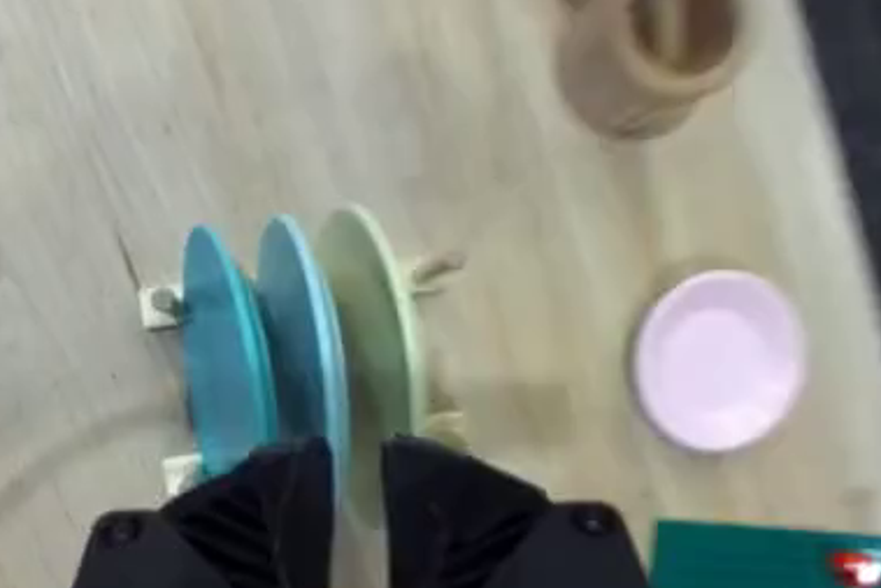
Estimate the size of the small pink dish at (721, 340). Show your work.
Real size ≈ 8.0 cm
Edge pixels: (720, 270), (720, 452)
Apparent size = 452 - 270 = 182 px
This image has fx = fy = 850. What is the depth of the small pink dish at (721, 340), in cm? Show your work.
Distance from the camera = focal length · real size / apparent size = 850 · 8.0 / 182 = 37.4 cm
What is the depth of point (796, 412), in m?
0.40
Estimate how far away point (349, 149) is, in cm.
35.7
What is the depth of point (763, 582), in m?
0.40
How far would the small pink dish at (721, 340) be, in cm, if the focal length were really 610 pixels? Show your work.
Distance from the camera = focal length · real size / apparent size = 610 · 8.0 / 182 = 26.8 cm
